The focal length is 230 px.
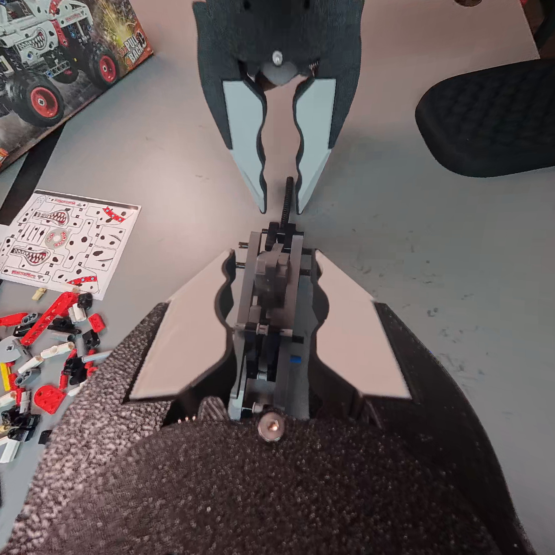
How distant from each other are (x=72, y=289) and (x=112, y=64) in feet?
0.97

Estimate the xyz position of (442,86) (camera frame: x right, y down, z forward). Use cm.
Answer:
(17.9, -20.7, 25.2)

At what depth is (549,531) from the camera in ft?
0.50

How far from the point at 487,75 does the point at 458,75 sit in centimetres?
4.1

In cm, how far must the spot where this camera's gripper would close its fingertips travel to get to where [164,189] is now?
18.4

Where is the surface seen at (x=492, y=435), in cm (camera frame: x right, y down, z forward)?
(15.7, 11.5, 17.0)

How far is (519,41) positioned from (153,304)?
1.736ft

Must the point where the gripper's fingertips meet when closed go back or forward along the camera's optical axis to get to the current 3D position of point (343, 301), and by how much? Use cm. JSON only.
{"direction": "back", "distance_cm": 5.8}

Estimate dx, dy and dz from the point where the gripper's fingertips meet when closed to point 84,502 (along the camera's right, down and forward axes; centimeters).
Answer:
(-3.4, 5.5, -11.1)

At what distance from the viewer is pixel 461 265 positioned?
0.21 meters

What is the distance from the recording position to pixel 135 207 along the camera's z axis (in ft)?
0.83

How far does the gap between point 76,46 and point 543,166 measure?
51.7 centimetres

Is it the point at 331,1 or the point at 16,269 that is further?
the point at 16,269

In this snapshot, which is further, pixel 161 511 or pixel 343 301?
pixel 343 301

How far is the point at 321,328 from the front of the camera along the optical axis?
0.270 ft

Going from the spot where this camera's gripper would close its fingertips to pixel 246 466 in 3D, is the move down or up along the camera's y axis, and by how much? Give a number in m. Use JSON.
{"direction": "down", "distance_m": 0.052}

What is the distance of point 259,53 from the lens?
0.434 feet

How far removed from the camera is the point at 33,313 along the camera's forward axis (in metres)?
0.21

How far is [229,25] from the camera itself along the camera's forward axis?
4.92 inches

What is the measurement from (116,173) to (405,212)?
321mm

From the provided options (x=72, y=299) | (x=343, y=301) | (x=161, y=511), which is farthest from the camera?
(x=72, y=299)

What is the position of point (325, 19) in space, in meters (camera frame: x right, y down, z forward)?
(0.025, -0.135, 0.121)

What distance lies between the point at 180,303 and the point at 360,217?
0.20 m

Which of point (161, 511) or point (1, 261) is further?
point (1, 261)

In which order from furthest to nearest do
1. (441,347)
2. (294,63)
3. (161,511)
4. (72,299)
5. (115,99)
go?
(115,99), (72,299), (441,347), (294,63), (161,511)

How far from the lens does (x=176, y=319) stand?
8.5 cm

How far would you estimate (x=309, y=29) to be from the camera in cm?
12.4
